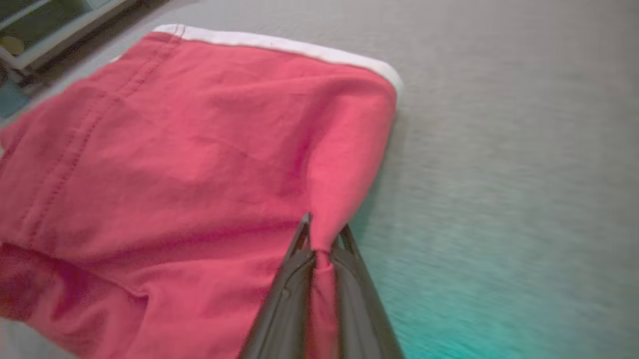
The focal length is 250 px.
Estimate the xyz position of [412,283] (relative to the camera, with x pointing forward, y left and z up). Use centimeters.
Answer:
(10.0, -3.8, -3.5)

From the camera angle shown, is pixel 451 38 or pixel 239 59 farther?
pixel 451 38

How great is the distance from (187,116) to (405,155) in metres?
0.113

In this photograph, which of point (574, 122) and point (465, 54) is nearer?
point (574, 122)

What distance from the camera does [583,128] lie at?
11.6 centimetres

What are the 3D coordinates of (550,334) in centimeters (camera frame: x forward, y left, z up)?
(8.2, -8.1, -4.8)

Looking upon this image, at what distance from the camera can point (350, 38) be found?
20.7cm

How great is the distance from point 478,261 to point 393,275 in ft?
0.111

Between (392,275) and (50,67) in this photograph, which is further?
(50,67)

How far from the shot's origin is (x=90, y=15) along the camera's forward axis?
1.504 metres

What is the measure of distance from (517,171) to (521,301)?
5.9 centimetres

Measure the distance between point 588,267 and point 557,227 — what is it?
17 millimetres

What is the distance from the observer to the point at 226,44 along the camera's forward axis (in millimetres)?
147

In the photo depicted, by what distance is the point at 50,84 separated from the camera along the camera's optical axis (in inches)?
56.19

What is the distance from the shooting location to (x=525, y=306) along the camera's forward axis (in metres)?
0.087

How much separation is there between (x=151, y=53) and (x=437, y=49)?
191mm

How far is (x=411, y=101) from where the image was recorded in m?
0.150

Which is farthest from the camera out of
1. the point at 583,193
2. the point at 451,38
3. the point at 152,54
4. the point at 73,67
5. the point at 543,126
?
the point at 73,67

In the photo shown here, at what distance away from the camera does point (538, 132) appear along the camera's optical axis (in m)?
0.120

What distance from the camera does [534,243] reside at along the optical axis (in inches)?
3.78

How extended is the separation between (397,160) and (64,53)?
8.065 ft

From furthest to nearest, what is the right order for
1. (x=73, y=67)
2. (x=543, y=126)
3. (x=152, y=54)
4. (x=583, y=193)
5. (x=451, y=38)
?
(x=73, y=67) > (x=451, y=38) > (x=152, y=54) > (x=543, y=126) > (x=583, y=193)

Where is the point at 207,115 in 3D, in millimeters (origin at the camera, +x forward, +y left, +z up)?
(119, 55, 41)
